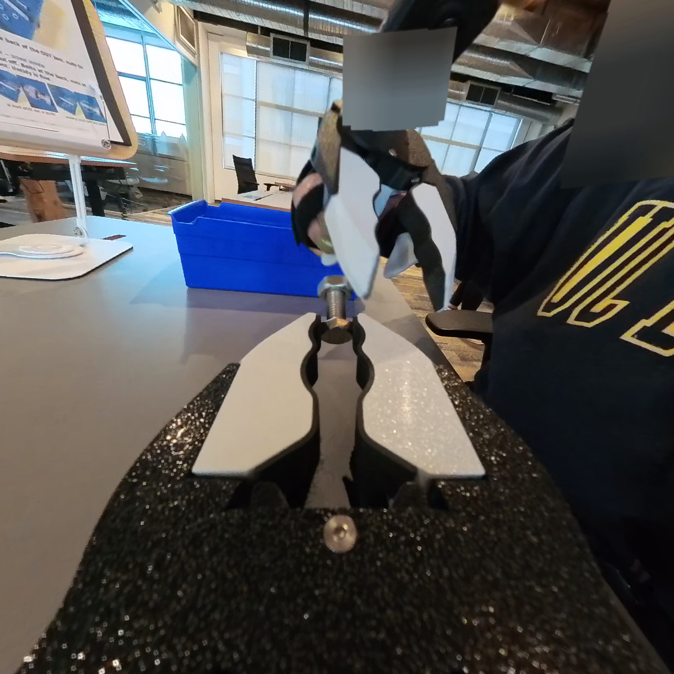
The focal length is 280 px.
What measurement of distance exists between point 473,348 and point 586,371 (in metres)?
1.98

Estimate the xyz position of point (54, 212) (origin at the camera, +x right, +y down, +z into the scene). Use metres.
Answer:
(-2.798, -1.234, 2.805)

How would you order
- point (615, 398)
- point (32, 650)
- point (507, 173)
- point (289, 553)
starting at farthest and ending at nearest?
1. point (507, 173)
2. point (615, 398)
3. point (32, 650)
4. point (289, 553)

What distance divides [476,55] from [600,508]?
576.4cm

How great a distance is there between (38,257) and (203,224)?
26.9cm

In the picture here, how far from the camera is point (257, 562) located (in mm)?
46

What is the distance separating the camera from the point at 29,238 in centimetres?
48.5

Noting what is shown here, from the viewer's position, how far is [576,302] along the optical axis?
190 mm

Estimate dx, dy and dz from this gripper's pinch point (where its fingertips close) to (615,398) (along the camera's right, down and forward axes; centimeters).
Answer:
(15.0, 4.2, 0.8)

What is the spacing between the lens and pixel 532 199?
28.1 cm

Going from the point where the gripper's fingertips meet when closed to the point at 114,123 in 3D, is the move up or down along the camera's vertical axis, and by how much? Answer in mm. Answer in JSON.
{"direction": "up", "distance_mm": 339}

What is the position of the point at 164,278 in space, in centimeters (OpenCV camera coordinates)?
(-26.7, -9.0, 43.8)

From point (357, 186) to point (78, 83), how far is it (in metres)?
0.56

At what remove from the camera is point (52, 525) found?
0.14 m

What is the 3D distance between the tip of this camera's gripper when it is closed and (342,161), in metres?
0.10

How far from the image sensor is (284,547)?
0.05 metres

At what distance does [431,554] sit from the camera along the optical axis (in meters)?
0.05

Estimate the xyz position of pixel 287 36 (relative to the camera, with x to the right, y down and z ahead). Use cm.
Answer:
(-79.8, -486.2, 457.8)

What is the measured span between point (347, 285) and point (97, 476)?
0.593ft

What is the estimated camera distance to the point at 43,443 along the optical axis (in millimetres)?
176

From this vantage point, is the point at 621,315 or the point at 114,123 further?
the point at 114,123

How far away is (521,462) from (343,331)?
0.09 meters

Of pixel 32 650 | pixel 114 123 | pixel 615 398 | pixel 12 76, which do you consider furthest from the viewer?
pixel 114 123

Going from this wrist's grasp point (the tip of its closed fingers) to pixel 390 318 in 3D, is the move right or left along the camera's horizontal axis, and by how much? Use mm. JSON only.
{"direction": "right", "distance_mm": 84}

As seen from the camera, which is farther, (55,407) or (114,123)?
(114,123)

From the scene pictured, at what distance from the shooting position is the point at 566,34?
11.184ft

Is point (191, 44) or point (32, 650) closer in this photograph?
point (32, 650)
